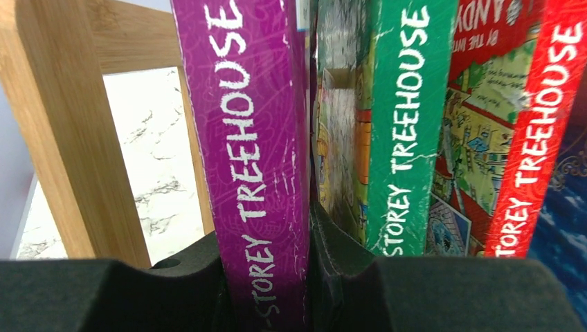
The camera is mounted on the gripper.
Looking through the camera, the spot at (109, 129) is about 12 centimetres away.
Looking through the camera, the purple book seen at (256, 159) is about 6 centimetres away.
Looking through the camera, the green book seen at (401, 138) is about 8 centimetres away.
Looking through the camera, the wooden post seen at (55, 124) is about 9 centimetres away.
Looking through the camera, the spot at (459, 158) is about 11 centimetres away.
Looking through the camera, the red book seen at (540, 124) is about 8 centimetres away.
